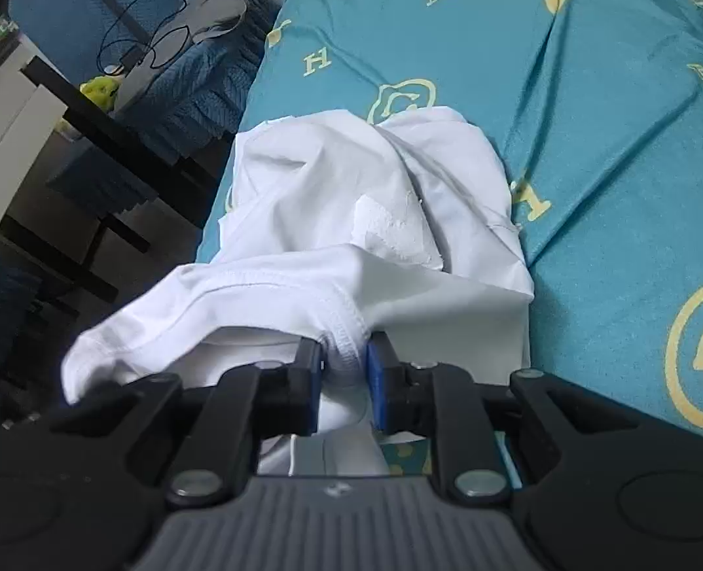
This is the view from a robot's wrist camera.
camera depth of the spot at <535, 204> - 29 centimeters
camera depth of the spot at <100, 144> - 84 centimeters
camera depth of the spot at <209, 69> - 97 centimeters
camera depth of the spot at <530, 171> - 31 centimeters
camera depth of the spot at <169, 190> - 96 centimeters
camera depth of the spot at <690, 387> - 20 centimeters
